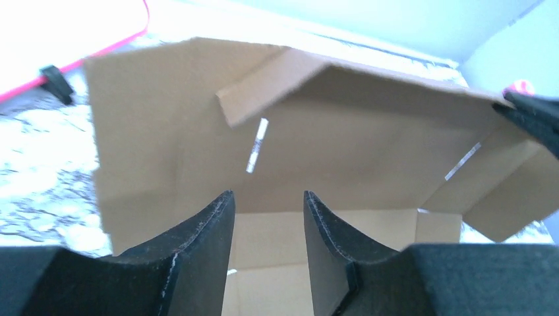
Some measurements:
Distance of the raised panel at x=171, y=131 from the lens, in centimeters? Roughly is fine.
18
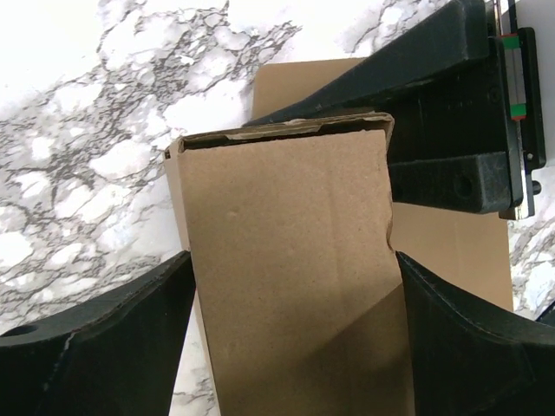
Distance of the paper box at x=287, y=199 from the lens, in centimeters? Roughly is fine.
11
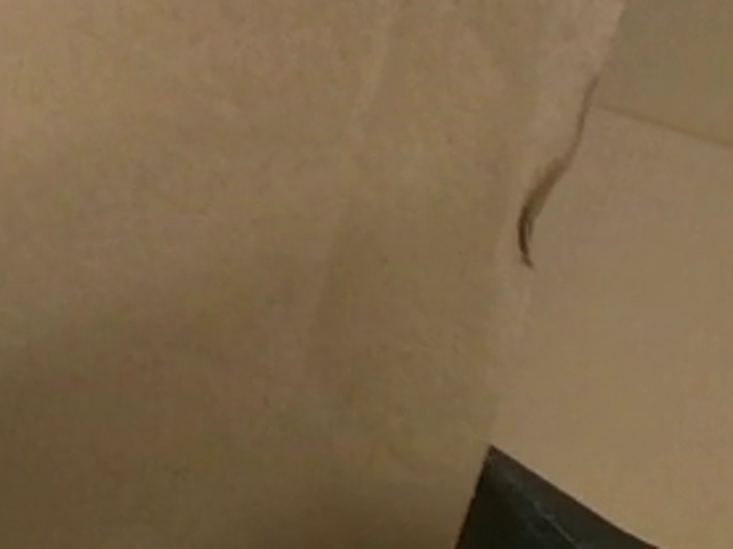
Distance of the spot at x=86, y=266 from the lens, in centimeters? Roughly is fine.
11
